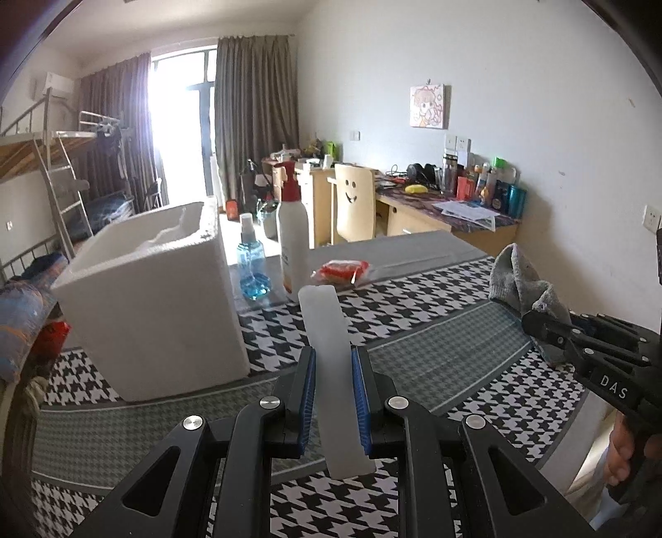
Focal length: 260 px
Prompt: Estimate depth: the grey cloth at (x=517, y=282). No need to be exact. Use a full sentence.
Response: From the lens, the grey cloth at (x=517, y=282) is about 0.16 meters away.

Prompt: The red packet at (x=346, y=270) to the white foam box at (x=153, y=302), how far? No need to be exact. Use a full sentence.
Response: The vector from the red packet at (x=346, y=270) to the white foam box at (x=153, y=302) has a length of 0.29 meters.

Prompt: So which is further, the white pump bottle at (x=293, y=232) or the translucent white strip at (x=329, y=356)? Use a full sentence.
Response: Comparing how far the white pump bottle at (x=293, y=232) and the translucent white strip at (x=329, y=356) are from the camera, the farther is the white pump bottle.

Prompt: Need depth of the white foam box at (x=153, y=302) from the camera. No need to be exact. Use a full sentence.
Response: The camera is separated from the white foam box at (x=153, y=302) by 0.17 meters.

Prompt: Compute the depth of the point at (x=499, y=419) in camera coordinates. No need to be exact. Use a full sentence.
Response: The camera is separated from the point at (x=499, y=419) by 0.20 meters.

Prompt: What's the range from the camera to the blue spray bottle at (x=251, y=265)? No need to be exact. Use a full sentence.
Response: The camera is separated from the blue spray bottle at (x=251, y=265) by 0.36 meters.

